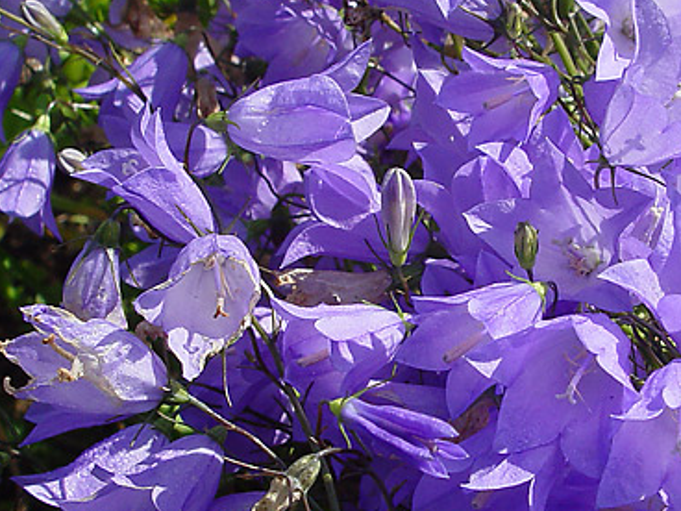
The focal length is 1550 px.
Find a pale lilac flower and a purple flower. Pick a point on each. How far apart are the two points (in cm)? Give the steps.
Pale lilac flower: at (204, 300), depth ~ 20.5 cm
Purple flower: at (134, 502), depth ~ 21.5 cm
Gap in the image plane ~ 3.0 cm
Depth gap = 21.5 - 20.5 = 1.0 cm
Total distance = sqrt(gap in the image plane**2 + depth gap**2) = sqrt(3.0**2 + 1.0**2) = 3.2 cm
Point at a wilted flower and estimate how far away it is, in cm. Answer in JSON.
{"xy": [82, 373], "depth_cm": 20.3}
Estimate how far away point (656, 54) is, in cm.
21.0
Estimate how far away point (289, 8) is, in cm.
26.0
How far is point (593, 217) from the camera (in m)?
0.209
